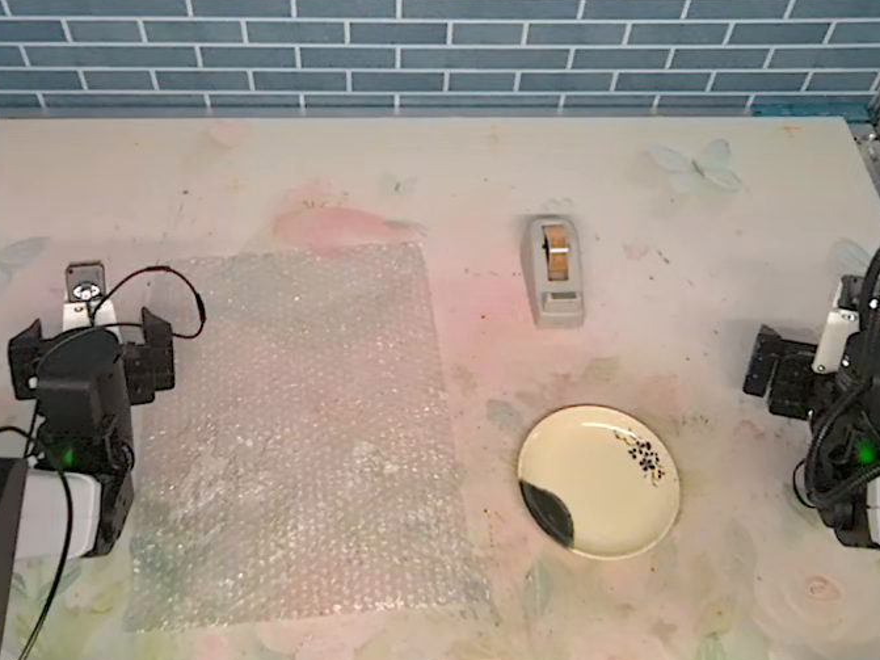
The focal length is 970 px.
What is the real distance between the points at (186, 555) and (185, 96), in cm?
59.9
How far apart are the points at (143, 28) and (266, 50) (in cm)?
15.0
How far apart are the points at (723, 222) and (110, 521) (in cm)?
77.2
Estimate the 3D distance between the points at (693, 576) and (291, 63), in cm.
73.3
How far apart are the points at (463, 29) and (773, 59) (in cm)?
39.5
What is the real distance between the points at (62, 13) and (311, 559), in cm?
69.1
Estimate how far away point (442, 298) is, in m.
1.059
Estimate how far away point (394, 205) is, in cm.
114.8
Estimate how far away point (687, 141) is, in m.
1.220
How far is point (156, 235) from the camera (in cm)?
110.9
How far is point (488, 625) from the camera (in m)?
0.845
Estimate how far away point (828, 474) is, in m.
0.745
